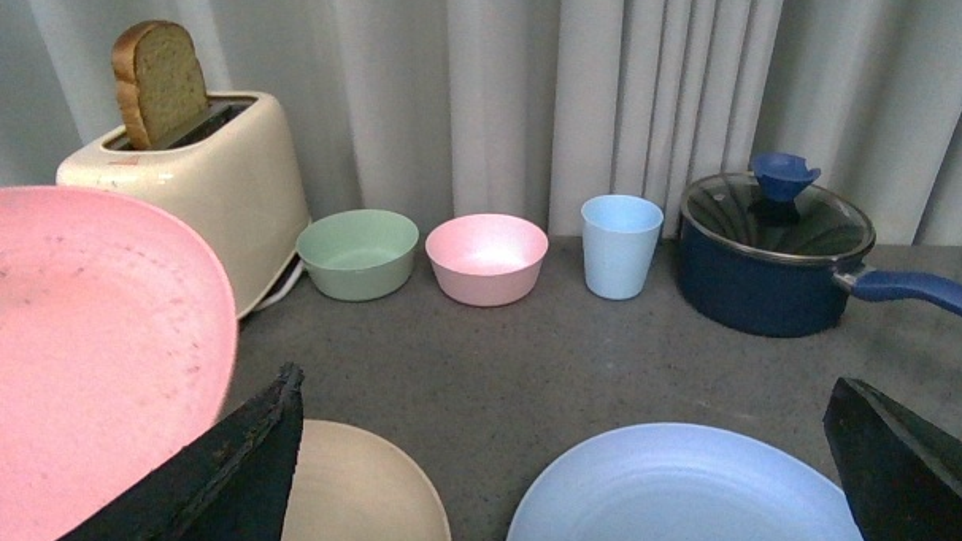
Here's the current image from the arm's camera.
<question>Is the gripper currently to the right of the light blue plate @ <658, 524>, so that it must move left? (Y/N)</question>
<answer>N</answer>
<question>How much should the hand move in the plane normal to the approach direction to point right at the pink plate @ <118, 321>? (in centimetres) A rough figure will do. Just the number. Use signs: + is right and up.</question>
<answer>[-17, -8]</answer>
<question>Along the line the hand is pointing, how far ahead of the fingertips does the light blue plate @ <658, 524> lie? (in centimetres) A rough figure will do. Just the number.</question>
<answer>18</answer>
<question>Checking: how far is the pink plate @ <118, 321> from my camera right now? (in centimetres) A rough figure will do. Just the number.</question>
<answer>26</answer>
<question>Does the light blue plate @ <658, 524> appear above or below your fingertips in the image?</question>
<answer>below</answer>
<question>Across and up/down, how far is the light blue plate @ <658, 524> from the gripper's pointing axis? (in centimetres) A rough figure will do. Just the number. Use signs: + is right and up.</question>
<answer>[8, -27]</answer>
